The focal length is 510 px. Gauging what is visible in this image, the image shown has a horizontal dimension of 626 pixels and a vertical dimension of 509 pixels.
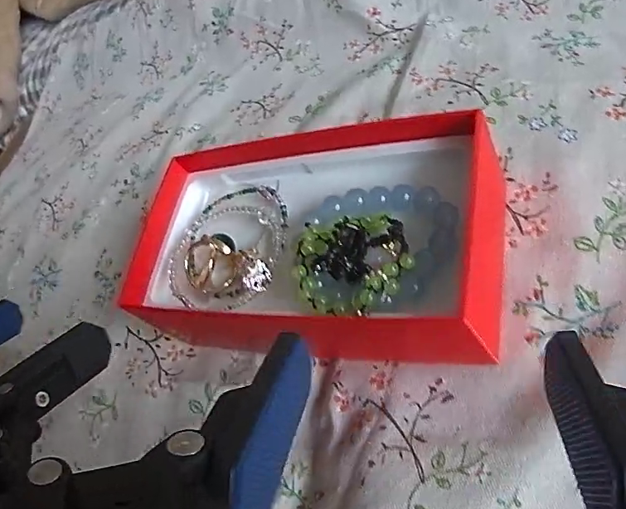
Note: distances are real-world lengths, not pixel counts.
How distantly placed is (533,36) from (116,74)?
0.48 metres

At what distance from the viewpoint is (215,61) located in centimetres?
47.4

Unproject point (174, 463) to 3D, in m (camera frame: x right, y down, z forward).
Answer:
(-0.024, 0.033, 0.076)

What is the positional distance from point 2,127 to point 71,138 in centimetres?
40.9

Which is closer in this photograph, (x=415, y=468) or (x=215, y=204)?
(x=415, y=468)

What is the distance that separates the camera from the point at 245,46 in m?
0.46

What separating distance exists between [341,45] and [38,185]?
1.131 feet

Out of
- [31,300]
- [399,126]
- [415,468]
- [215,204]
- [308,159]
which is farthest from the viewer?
[31,300]

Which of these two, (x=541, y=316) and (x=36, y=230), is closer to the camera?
(x=541, y=316)

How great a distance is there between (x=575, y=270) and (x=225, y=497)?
7.30 inches

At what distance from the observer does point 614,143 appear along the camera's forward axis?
219mm

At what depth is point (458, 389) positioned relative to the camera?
0.668 feet

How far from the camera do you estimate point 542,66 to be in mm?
272

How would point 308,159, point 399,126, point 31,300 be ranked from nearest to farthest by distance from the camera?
point 399,126 → point 308,159 → point 31,300

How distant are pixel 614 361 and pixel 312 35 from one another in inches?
14.16

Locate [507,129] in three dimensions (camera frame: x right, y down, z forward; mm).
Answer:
(103, -66, 252)

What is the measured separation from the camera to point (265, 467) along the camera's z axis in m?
0.08

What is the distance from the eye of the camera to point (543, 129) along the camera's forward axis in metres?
0.24

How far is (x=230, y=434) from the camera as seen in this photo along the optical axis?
0.08 m

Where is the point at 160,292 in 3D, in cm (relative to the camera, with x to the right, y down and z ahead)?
(-8.2, 2.1, 26.5)

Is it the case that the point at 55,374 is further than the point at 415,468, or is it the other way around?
the point at 415,468

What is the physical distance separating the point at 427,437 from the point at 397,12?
32.4cm

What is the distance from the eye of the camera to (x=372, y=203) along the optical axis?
0.22m
